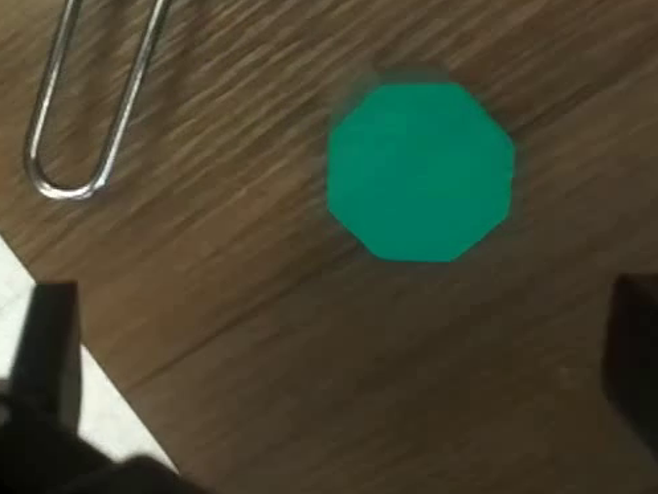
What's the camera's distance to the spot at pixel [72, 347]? Around 13.1 cm
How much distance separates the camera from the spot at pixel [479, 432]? Around 28.0 cm
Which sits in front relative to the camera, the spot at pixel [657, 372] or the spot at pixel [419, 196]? The spot at pixel [657, 372]
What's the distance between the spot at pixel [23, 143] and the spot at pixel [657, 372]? Around 17.1 cm
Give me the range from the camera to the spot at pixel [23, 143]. Around 25.5 cm
